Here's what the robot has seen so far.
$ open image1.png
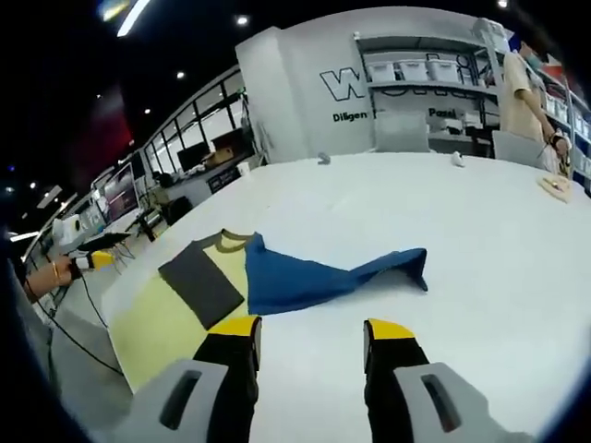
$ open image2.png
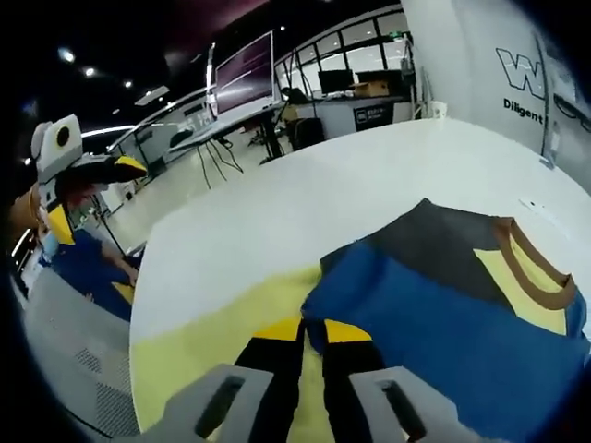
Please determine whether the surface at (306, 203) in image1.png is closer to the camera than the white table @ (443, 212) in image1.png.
nope
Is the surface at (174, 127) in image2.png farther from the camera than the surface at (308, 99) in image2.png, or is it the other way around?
surface at (174, 127) in image2.png
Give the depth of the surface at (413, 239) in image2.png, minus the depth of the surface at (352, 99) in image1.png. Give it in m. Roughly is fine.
-1.9
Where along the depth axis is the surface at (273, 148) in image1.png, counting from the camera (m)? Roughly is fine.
2.6
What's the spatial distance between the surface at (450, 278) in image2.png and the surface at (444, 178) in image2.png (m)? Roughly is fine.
0.2
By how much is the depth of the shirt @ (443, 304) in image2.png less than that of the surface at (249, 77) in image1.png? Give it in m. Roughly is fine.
1.9
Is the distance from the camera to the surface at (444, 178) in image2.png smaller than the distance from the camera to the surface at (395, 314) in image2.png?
nope
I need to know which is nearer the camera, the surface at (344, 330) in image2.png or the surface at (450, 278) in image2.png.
surface at (344, 330) in image2.png
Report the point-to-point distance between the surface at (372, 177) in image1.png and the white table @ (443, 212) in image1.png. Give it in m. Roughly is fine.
0.3
